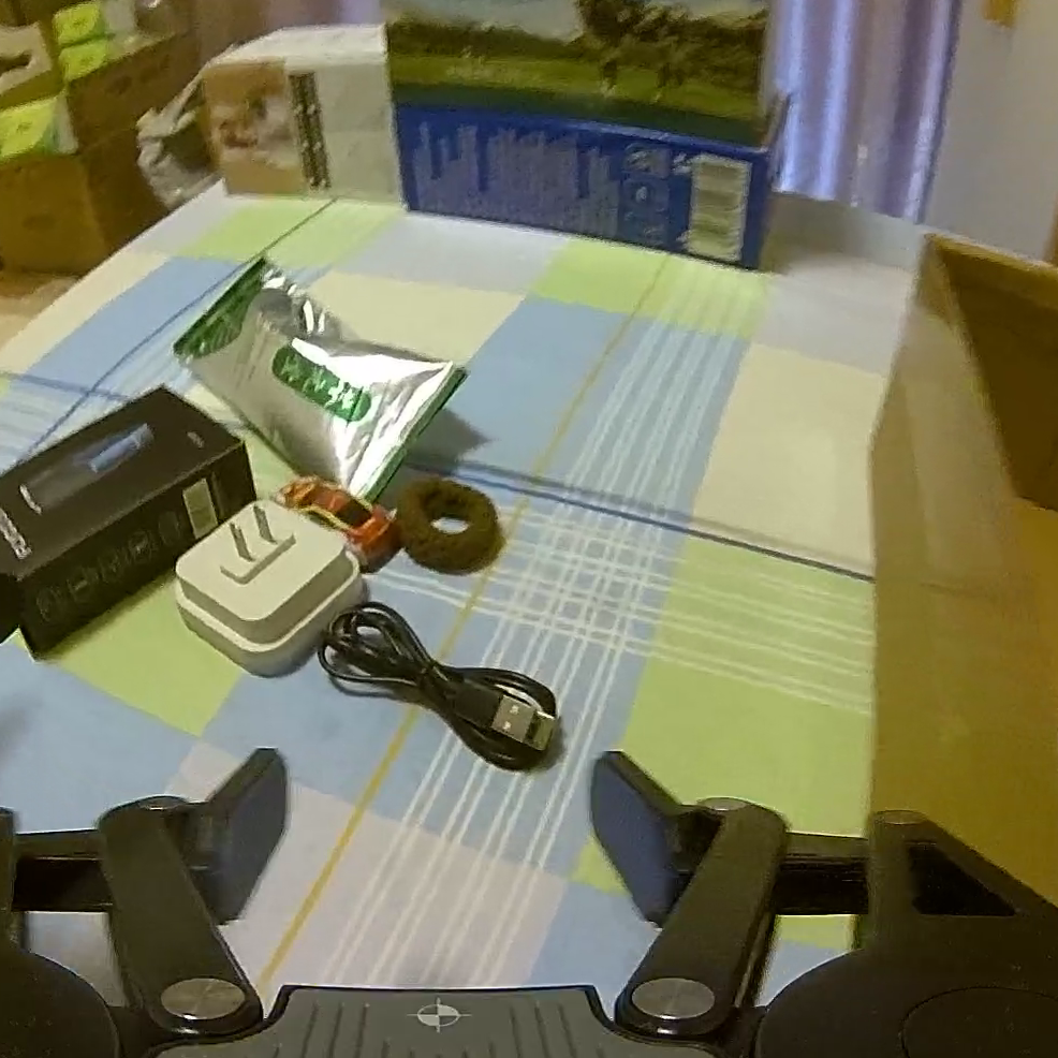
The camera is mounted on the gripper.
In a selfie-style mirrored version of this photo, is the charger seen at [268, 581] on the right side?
yes
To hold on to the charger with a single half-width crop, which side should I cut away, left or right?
right
